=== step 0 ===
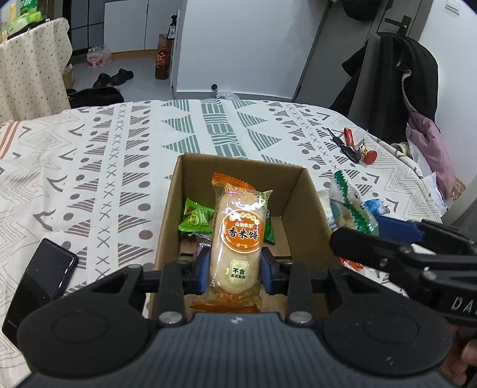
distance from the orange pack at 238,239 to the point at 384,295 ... 10.2 cm
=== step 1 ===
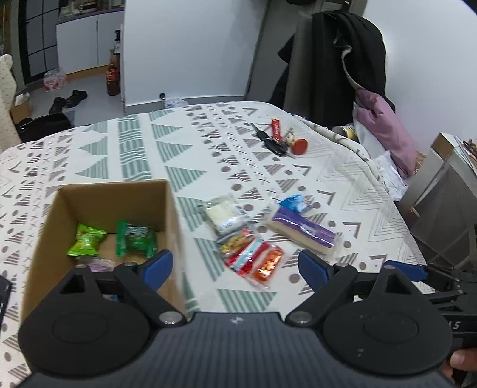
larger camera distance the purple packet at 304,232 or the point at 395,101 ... the point at 395,101
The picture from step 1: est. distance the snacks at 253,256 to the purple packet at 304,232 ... 8.9 cm
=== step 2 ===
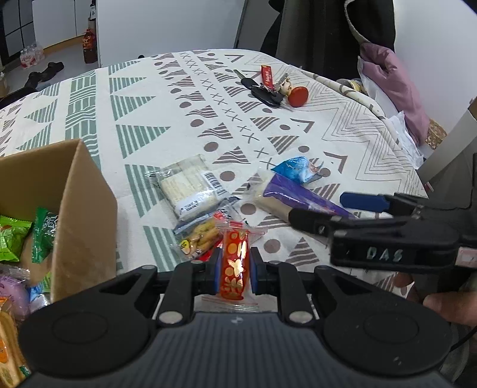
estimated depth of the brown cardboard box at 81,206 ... 10.9 cm
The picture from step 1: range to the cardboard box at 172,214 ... 22.7 cm
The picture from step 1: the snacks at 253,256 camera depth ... 30.1 cm
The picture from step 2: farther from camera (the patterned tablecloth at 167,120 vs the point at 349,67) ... the point at 349,67
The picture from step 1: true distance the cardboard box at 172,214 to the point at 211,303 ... 12.3 cm
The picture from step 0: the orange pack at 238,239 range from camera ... 14.8 cm
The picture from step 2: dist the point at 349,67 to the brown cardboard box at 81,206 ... 71.8 cm
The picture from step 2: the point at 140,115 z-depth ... 28.8 cm
